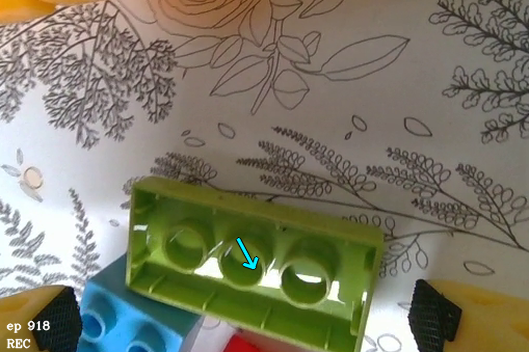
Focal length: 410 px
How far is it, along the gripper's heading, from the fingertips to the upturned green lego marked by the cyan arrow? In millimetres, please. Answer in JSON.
{"estimate_mm": 13}
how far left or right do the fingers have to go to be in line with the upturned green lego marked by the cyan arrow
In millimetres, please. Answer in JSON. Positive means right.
{"right_mm": 2}
